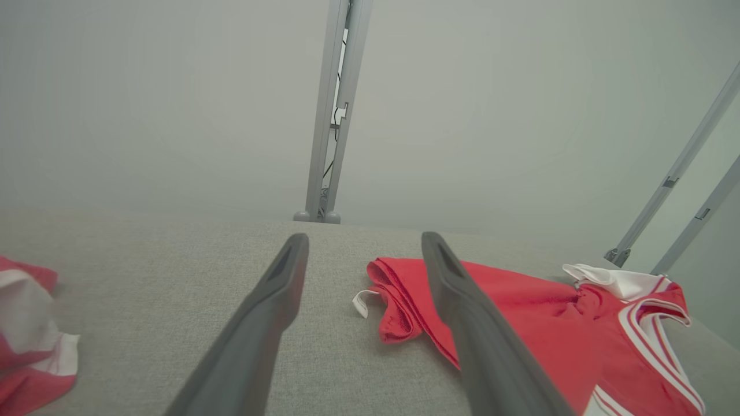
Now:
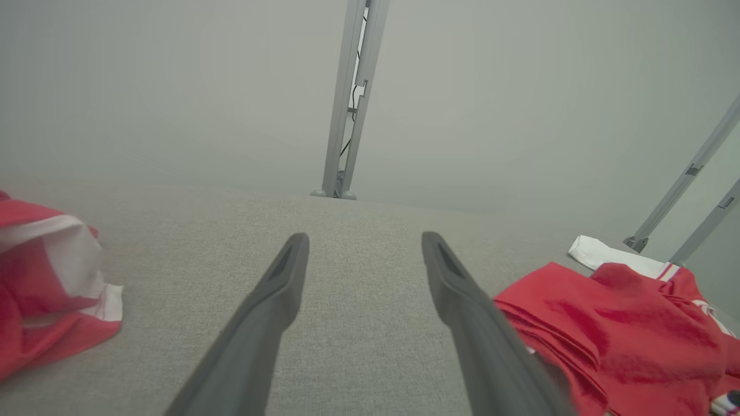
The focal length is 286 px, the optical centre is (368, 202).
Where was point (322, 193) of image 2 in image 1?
[306, 214]
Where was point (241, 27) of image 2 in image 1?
[220, 50]
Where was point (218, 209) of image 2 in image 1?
[189, 241]
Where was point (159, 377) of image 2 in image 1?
out of view
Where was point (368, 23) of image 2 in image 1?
[348, 46]
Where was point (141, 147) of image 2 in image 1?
[116, 170]
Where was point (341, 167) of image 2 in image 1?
[325, 187]
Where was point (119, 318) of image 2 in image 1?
[74, 371]
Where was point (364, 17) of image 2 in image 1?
[343, 41]
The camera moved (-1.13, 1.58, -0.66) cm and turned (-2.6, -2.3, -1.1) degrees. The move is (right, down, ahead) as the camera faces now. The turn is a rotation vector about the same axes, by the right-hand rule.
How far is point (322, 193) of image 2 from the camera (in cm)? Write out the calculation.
In image 1: (306, 214)
Lens distortion: small
With the camera's turn undone = (306, 214) rotated by (2.6, 2.3, 1.1) degrees = (318, 200)
Shift in y = 200 - 193 = 7 px, too small to triangulate
Depth ~ 68.7 cm
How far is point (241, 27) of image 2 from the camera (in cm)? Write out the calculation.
In image 1: (220, 50)
Lens distortion: small
With the camera's turn undone = (220, 50) rotated by (2.6, 2.3, 1.1) degrees = (234, 33)
Shift in x = 234 - 241 = -7 px, too small to triangulate
Depth ~ 49.2 cm
